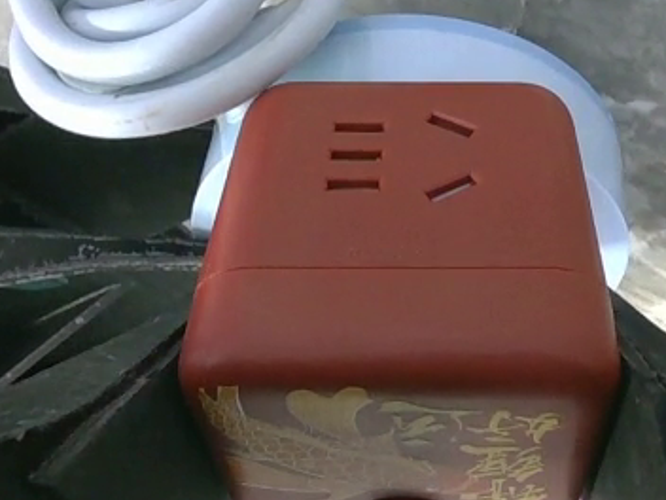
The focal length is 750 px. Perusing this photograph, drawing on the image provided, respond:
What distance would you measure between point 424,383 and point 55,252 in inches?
4.01

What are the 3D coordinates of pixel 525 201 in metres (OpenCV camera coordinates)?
(0.027, -0.007, 0.104)

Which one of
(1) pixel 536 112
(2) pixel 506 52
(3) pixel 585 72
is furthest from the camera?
(3) pixel 585 72

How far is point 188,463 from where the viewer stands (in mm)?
113

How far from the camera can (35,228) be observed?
214mm

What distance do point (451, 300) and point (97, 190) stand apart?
0.134 m

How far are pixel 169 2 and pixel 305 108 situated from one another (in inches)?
1.36

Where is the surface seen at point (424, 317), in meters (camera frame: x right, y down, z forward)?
(0.012, 0.008, 0.094)

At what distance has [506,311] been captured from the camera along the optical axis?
0.093m

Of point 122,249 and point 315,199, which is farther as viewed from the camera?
point 122,249

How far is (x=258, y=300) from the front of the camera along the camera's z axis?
0.098 m

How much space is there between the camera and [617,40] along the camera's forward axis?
0.174 meters

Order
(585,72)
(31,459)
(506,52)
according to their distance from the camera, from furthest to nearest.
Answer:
(585,72) → (506,52) → (31,459)

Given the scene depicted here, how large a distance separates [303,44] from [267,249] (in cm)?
4.9

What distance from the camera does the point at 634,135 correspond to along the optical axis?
0.190 meters

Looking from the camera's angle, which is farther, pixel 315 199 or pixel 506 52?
pixel 506 52

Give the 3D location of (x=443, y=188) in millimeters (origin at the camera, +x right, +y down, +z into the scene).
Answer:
(16, -9, 107)

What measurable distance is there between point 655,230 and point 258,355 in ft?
0.503

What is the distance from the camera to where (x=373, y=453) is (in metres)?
0.102

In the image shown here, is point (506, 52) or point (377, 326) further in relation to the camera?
point (506, 52)

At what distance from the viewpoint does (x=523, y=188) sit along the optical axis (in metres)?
0.105

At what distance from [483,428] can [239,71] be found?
2.83 inches

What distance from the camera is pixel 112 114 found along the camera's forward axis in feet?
0.436
